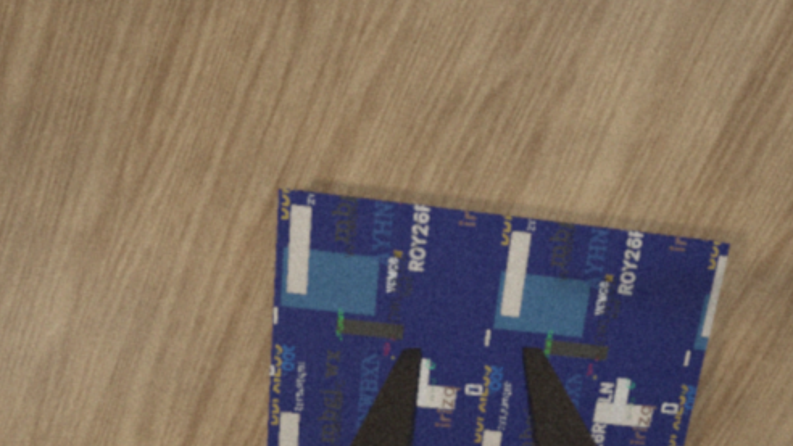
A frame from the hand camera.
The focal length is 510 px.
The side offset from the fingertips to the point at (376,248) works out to 1.7 inches left.
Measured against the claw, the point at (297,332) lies left.
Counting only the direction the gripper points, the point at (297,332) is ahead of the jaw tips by 1.7 inches.
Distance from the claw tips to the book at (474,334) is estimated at 2.2 inches.
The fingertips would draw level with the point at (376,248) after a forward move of 2.4 inches.
